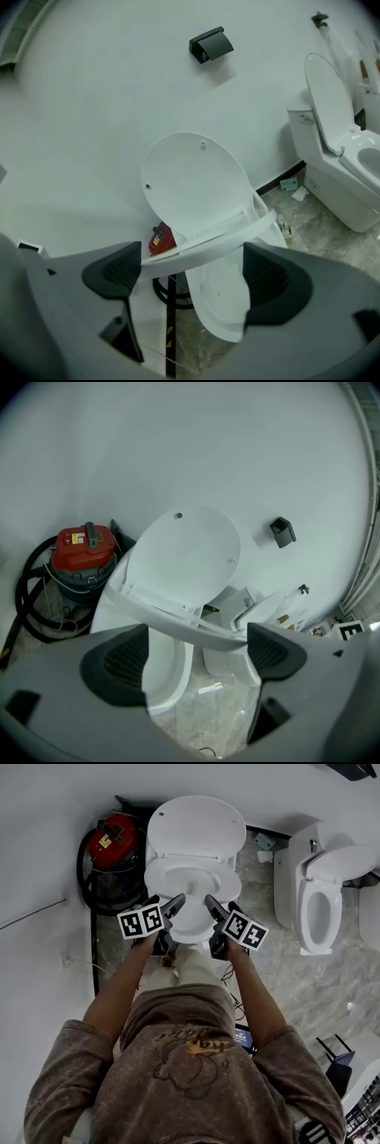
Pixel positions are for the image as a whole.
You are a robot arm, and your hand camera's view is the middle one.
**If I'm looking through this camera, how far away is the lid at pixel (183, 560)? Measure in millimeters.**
It's 395 millimeters away.

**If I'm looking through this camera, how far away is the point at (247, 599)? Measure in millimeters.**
It's 754 millimeters away.

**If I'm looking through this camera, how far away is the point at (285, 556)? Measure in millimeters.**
It's 761 millimeters away.

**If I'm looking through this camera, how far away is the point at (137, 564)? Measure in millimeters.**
It's 366 millimeters away.

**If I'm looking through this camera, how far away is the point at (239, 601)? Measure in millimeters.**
It's 804 millimeters away.

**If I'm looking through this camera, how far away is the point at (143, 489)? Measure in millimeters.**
It's 495 millimeters away.

